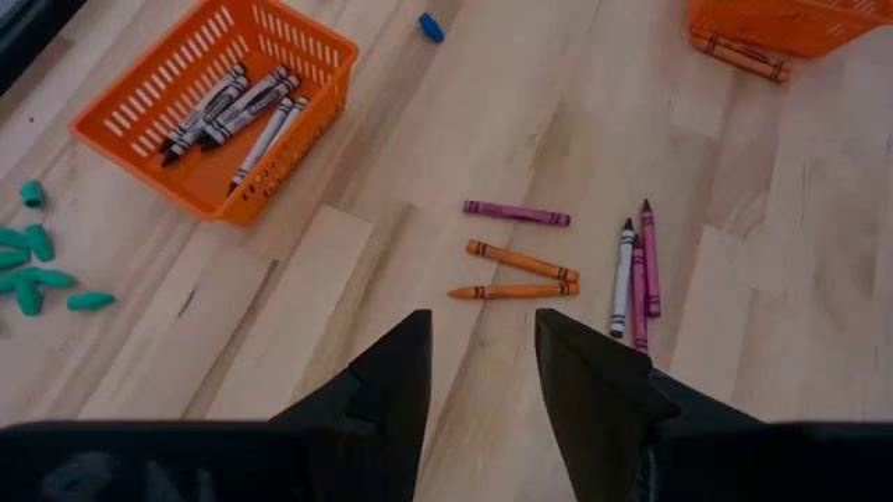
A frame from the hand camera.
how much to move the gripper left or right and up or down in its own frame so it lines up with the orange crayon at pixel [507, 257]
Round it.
Right by 3 cm, then down by 6 cm
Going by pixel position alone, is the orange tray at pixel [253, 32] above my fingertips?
Yes
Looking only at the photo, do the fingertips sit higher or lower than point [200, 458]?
Higher
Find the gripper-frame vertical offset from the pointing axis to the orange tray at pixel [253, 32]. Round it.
Up by 10 cm
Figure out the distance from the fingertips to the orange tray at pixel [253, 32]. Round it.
~34 cm
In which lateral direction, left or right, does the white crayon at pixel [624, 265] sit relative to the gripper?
Right
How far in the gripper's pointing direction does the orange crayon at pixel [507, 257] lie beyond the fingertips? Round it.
~21 cm
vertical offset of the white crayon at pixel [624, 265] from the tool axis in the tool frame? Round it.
Down by 6 cm
